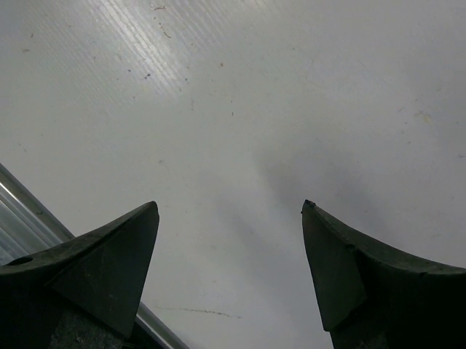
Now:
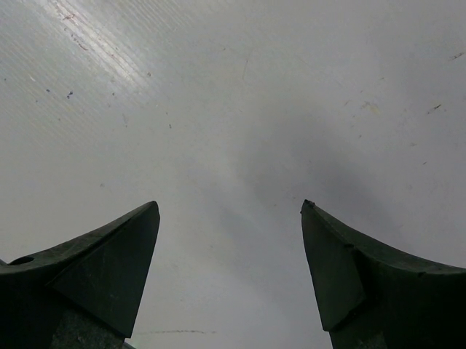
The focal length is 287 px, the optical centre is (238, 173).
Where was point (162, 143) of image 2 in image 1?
[222, 129]
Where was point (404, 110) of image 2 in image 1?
[456, 122]
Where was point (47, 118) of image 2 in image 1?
[123, 95]
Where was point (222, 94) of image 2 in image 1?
[285, 89]
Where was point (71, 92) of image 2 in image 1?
[149, 74]
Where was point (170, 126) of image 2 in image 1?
[232, 113]
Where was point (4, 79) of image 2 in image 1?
[93, 57]
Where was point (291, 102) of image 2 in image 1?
[348, 104]
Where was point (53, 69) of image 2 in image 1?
[137, 52]
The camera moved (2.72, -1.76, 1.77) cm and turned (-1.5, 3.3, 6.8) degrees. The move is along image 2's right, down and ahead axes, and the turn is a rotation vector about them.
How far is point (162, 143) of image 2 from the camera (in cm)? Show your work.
Match in image 1: (222, 129)
Lens distortion: small
Without the rotation = (222, 129) rotated by (1.5, -3.3, -6.8) degrees = (200, 124)
Shift in x = 200 - 162 = 38 px
Pixels from centre = 200 - 238 = -38 px
Depth = (focal length * move right - pixels from centre * move ahead) / shift = (287 * 2.72 - (-38) * 1.77) / 38 = (780.64 - (-67.26)) / 38 = 847.9 / 38 = 22.3 cm
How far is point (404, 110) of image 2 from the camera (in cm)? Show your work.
Match in image 1: (456, 122)
Lens distortion: small
Without the rotation = (456, 122) rotated by (1.5, -3.3, -6.8) degrees = (425, 93)
Shift in x = 425 - 404 = 21 px
Pixels from centre = 425 - 238 = 187 px
Depth = (focal length * move right - pixels from centre * move ahead) / shift = (287 * 2.72 - 187 * 1.77) / 21 = (780.64 - 330.99) / 21 = 449.65 / 21 = 21.4 cm
